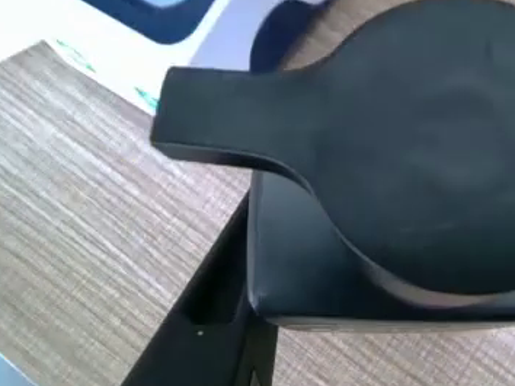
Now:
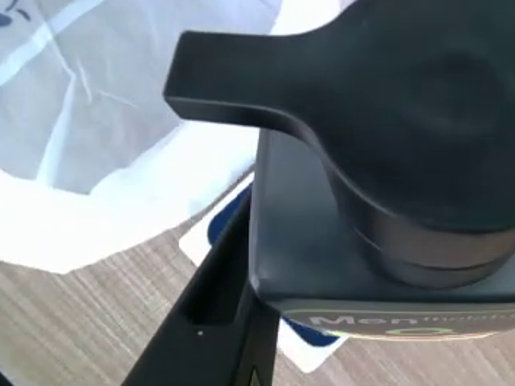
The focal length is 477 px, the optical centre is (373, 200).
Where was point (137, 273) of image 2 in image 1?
[24, 96]
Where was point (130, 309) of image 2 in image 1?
[18, 136]
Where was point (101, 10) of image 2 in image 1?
out of view
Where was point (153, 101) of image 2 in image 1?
out of view
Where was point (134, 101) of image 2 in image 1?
out of view
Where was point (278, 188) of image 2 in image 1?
moved
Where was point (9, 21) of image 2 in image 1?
out of view
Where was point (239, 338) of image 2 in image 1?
on the gripper
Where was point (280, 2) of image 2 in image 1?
out of view
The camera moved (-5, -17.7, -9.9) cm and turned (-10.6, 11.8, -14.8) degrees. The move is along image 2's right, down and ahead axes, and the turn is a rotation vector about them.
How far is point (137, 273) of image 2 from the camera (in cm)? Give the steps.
In image 1: (24, 96)
Lens distortion: small
With the camera's turn undone = (24, 96) rotated by (10.6, -11.8, 14.8) degrees = (-133, -165)
Parallax in y = -165 - 273 = -438 px
Pixels from centre = -165 - 200 = -365 px
Depth = (focal length * move down - pixels from centre * move ahead) / parallax = (477 * (-17.7) - (-365) * (-9.9)) / (-438) = (-8442.9 - 3613.5) / (-438) = -12056.4 / (-438) = 27.5 cm
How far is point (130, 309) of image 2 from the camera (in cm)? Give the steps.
In image 1: (18, 136)
Lens distortion: small
With the camera's turn undone = (18, 136) rotated by (10.6, -11.8, 14.8) degrees = (-148, -113)
Parallax in y = -113 - 309 = -422 px
Pixels from centre = -113 - 200 = -313 px
Depth = (focal length * move down - pixels from centre * move ahead) / parallax = (477 * (-17.7) - (-313) * (-9.9)) / (-422) = (-8442.9 - 3098.7) / (-422) = -11541.6 / (-422) = 27.3 cm
